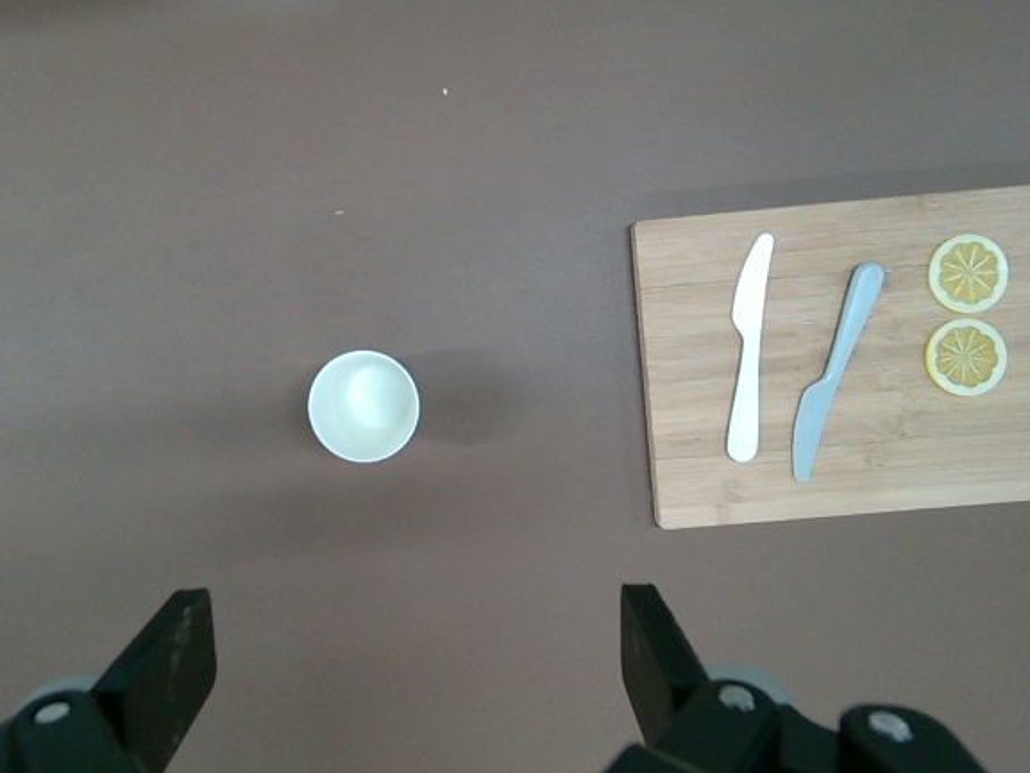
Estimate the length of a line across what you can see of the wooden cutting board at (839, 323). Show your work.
Real size ≈ 23.5 cm
Edge pixels: (830, 204), (855, 513)
Apparent size = √((855 - 830)² + (513 - 204)²) = 310 px
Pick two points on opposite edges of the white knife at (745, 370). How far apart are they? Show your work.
Real size ≈ 16.5 cm
Edge pixels: (738, 460), (755, 243)
Apparent size = √((755 - 738)² + (460 - 243)²) = 218 px
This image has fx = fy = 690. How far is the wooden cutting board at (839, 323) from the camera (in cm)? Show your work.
Distance from the camera = focal length × real size / apparent size = 690 × 23.5 / 310 = 52.3 cm
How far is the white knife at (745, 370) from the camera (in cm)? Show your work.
Distance from the camera = focal length × real size / apparent size = 690 × 16.5 / 218 = 52.2 cm
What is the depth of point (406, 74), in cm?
55.1
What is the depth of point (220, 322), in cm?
55.8
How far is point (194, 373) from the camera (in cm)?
55.9
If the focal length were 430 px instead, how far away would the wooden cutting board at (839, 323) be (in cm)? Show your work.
Distance from the camera = focal length × real size / apparent size = 430 × 23.5 / 310 = 32.6 cm
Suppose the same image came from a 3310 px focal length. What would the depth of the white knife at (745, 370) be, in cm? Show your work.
Distance from the camera = focal length × real size / apparent size = 3310 × 16.5 / 218 = 250.5 cm
